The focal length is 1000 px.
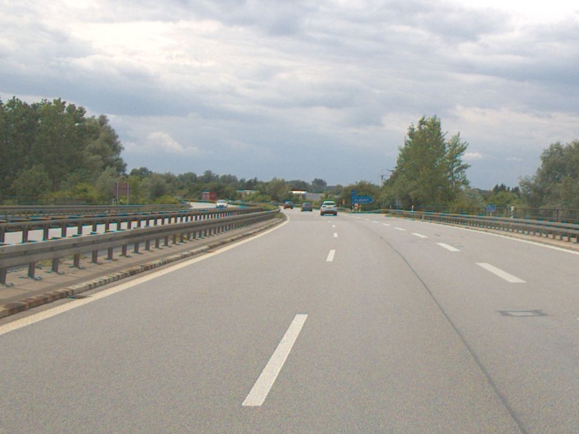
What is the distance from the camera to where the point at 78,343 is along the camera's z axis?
11185 mm

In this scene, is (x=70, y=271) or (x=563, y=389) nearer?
(x=563, y=389)

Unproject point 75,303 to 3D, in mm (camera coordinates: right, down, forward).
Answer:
(-3212, 1244, 15515)

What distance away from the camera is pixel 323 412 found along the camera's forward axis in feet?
24.2

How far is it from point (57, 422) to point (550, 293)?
35.3 ft

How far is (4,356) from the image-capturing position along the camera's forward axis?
34.0ft

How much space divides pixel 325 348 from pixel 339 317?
106 inches

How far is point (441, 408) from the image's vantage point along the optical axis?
737 centimetres

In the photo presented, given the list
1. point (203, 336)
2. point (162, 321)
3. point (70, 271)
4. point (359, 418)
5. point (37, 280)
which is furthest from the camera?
point (70, 271)

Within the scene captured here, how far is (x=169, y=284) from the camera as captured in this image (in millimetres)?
18775

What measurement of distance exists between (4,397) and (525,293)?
33.4 ft

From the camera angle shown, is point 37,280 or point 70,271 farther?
point 70,271

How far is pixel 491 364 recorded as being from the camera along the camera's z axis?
366 inches

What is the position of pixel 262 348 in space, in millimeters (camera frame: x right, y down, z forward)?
(-274, 1321, 10568)

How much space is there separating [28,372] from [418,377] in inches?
140

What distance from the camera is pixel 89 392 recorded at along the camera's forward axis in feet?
27.2

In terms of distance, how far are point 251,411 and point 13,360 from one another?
3606mm

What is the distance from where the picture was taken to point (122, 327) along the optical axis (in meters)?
12.5

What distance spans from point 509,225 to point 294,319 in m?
37.3

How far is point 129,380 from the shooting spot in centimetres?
879

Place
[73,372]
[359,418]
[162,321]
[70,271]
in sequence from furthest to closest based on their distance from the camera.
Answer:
[70,271] → [162,321] → [73,372] → [359,418]

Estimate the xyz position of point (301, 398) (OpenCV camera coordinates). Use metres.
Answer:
(0.10, 1.36, 7.87)

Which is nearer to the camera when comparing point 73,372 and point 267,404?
point 267,404
